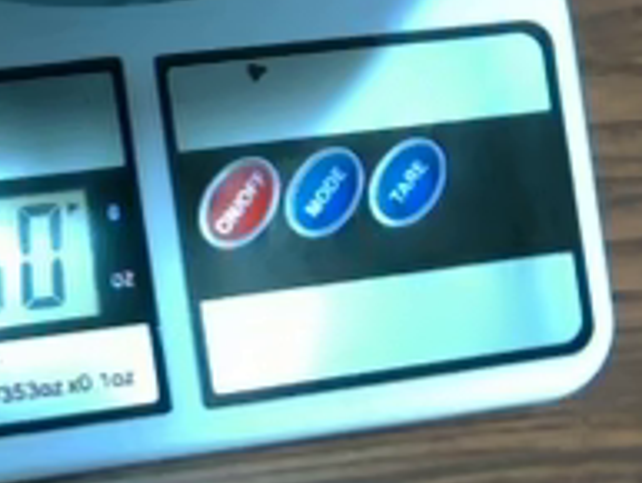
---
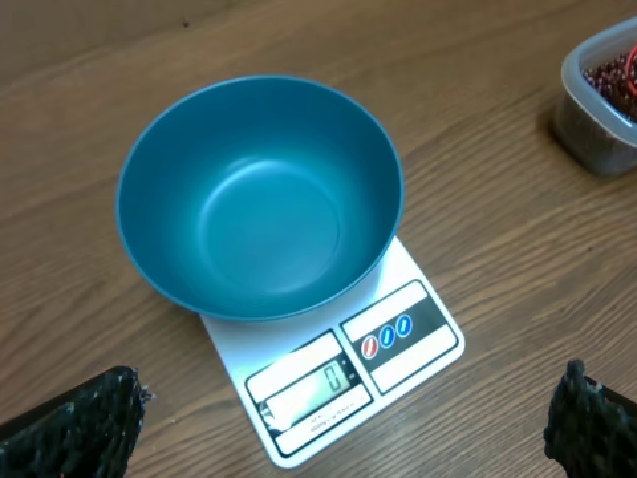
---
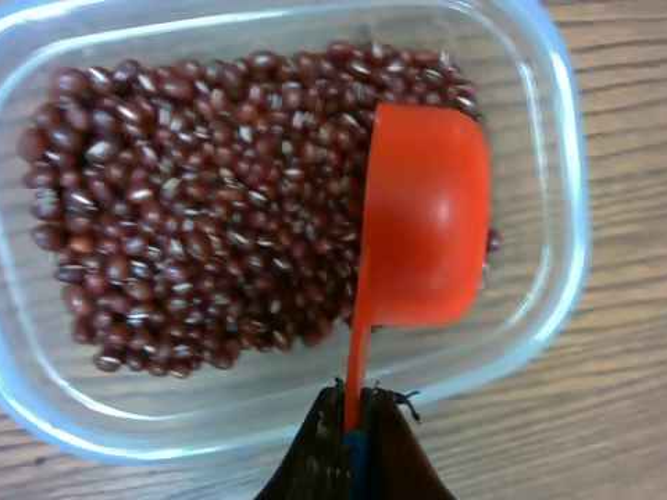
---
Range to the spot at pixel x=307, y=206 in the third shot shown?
about 143mm
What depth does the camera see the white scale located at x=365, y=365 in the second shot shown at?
about 290mm
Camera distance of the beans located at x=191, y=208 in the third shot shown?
about 134mm
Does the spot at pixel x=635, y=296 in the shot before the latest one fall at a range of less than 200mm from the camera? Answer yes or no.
no
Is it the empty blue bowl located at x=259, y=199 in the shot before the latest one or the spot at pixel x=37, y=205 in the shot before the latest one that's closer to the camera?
the empty blue bowl located at x=259, y=199 in the shot before the latest one
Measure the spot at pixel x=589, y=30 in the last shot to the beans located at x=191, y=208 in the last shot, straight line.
about 182mm
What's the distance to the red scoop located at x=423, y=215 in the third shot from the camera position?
about 99mm
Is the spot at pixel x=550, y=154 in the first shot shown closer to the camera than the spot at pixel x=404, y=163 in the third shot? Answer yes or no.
no
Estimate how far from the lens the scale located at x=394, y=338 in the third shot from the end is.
about 182mm
